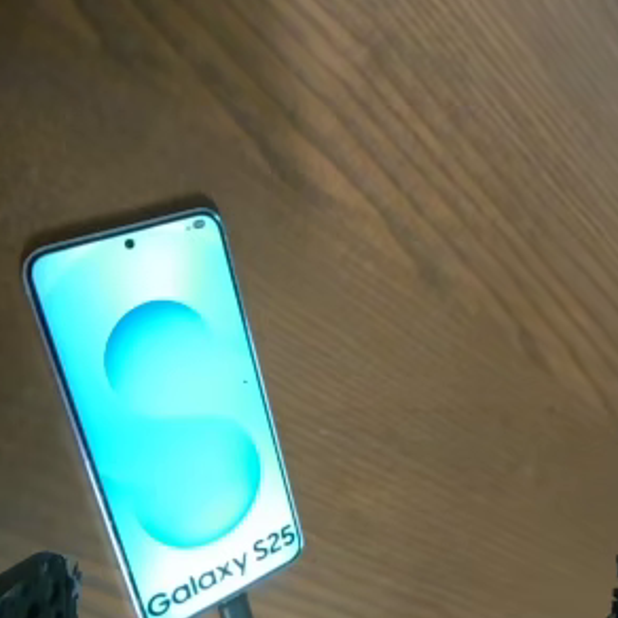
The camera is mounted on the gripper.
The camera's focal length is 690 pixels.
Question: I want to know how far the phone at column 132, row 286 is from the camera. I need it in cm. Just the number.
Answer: 23.0

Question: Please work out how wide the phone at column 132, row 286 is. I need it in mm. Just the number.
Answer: 68

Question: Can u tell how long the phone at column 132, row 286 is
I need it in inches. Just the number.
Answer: 5.6

